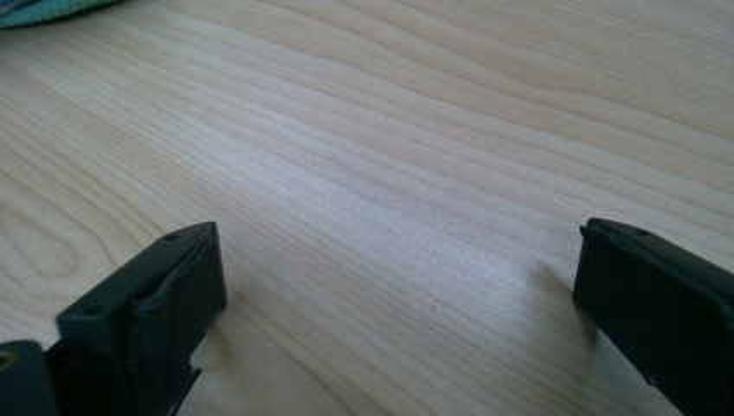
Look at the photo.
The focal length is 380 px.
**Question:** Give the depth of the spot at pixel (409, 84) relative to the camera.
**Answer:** 14.9 cm from the camera.

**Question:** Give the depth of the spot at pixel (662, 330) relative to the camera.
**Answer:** 6.7 cm from the camera.

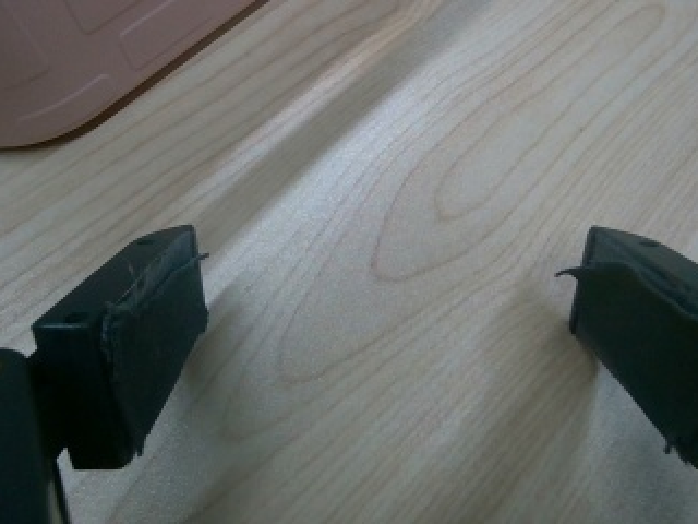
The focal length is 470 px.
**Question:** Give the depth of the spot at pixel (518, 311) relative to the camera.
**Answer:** 10.1 cm from the camera.

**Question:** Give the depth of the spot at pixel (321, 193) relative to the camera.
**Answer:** 11.4 cm from the camera.

